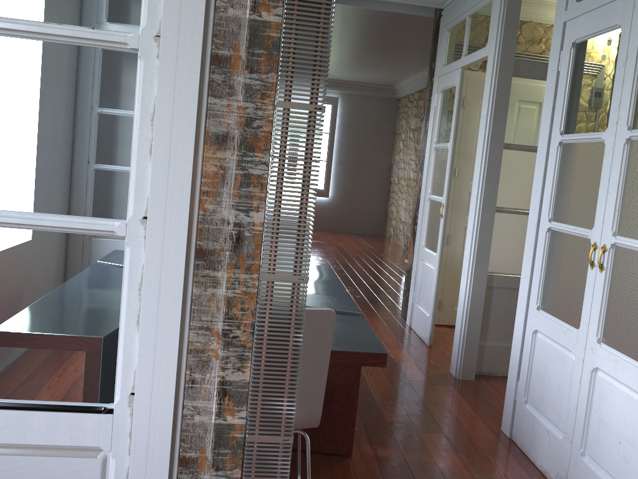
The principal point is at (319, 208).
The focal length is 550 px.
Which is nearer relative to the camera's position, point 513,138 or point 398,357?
point 513,138

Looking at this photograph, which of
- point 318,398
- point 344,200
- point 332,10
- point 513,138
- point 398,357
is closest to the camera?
point 332,10

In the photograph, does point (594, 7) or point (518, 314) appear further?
point (518, 314)

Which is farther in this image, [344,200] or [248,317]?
[344,200]

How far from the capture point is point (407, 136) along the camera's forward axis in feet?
33.3

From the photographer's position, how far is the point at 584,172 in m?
2.53

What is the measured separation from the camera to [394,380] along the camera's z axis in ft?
11.8

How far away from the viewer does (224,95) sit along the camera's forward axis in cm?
126

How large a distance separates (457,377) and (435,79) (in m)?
2.47

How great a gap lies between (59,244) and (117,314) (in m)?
0.21

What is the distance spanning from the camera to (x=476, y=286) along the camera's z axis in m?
3.68

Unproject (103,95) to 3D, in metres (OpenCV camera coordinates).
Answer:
(-0.50, -0.26, 1.27)

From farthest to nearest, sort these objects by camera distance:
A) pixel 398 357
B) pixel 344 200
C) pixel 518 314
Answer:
pixel 344 200 > pixel 398 357 > pixel 518 314

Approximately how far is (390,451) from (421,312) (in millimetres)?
2004

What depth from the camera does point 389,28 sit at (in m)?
6.46

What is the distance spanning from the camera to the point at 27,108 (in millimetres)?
1254

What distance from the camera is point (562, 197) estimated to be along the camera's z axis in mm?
2688

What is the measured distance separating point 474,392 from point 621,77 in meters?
2.14

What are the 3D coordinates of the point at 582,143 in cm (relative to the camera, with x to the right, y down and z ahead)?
(122, -30, 256)

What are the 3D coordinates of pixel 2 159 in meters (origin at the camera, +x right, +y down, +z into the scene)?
(-0.72, -0.11, 1.26)

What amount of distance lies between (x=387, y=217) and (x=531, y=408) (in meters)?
8.39

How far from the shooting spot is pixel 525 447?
279cm

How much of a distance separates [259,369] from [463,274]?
269 cm
